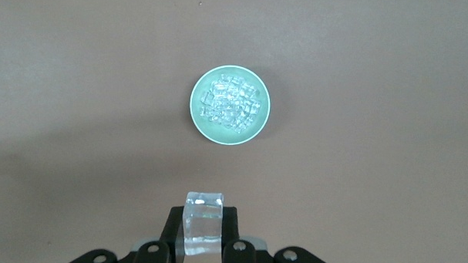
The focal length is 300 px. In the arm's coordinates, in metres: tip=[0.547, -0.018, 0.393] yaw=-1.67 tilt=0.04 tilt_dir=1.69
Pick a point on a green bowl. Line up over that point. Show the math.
Green bowl: at (215, 132)
Where the gripper would land: (203, 223)
Error right in the image ≈ -0.015 m (measured parallel to the ground, though from here the point appears right of the landing spot)
Error up in the image ≈ -0.018 m (measured parallel to the ground, though from here the point appears above the landing spot)
Image right, in the arm's axes = (cos(yaw), sin(yaw)) = (cos(-1.67), sin(-1.67)) = (-0.099, -0.995)
Image up, in the arm's axes = (-sin(yaw), cos(yaw)) = (0.995, -0.099)
Move = error right · image right + error up · image up = -0.015 · (-0.099, -0.995) + (-0.018) · (0.995, -0.099) = (-0.016, 0.017) m
New position = tip + move = (0.547, -0.018) + (-0.016, 0.017) = (0.531, -0.001) m
Distance to move = √((-0.016)² + 0.017²) = 0.023 m
Lined up before the move (within 0.02 m)? 0.023 ≥ 0.02, so no
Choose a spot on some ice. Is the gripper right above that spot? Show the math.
Ice: at (203, 209)
Where the gripper would land: (203, 223)
Error right in the image ≈ 0.001 m
Error up in the image ≈ 0.015 m
Image right, in the arm's axes = (cos(yaw), sin(yaw)) = (cos(-1.67), sin(-1.67)) = (-0.099, -0.995)
Image up, in the arm's axes = (-sin(yaw), cos(yaw)) = (0.995, -0.099)
Move = error right · image right + error up · image up = 0.001 · (-0.099, -0.995) + 0.015 · (0.995, -0.099) = (0.015, -0.002) m
New position = tip + move = (0.547, -0.018) + (0.015, -0.002) = (0.562, -0.020) m
Distance to move = √(0.015² + (-0.002)²) = 0.015 m
Lined up (within 0.02 m)? 0.015 < 0.02, so yes
